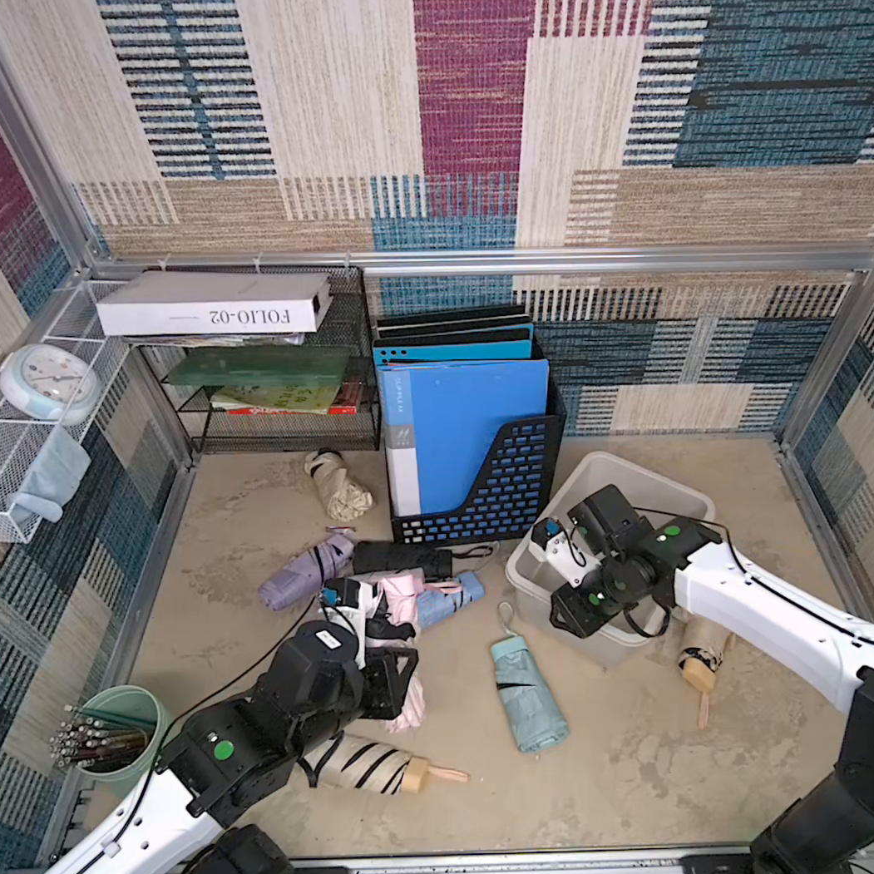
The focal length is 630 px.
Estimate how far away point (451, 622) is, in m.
0.980
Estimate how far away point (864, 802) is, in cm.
49.0
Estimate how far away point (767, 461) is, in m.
1.213
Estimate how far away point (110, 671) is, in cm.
100.0
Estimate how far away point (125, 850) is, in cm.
45.3
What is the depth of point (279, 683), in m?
0.530
